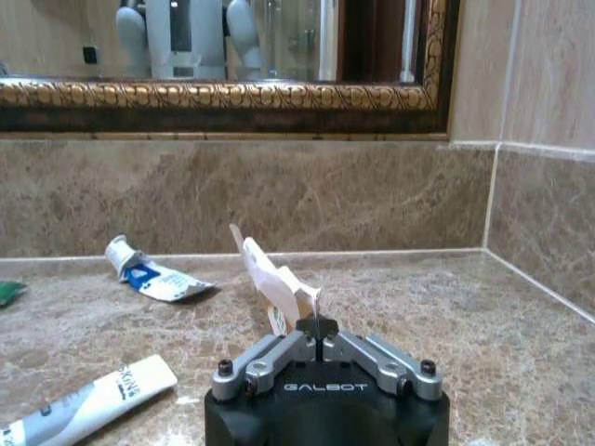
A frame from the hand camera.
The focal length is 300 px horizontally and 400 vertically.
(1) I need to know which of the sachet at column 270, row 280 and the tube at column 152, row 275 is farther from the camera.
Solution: The tube
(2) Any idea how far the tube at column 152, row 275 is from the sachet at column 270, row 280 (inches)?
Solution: 6.8 inches
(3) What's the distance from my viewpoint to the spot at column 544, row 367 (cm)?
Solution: 24.7 centimeters
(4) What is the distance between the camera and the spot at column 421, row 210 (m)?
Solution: 0.442 meters
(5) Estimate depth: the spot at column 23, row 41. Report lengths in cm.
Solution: 182.3 centimeters
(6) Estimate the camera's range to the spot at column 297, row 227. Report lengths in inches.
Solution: 17.1 inches
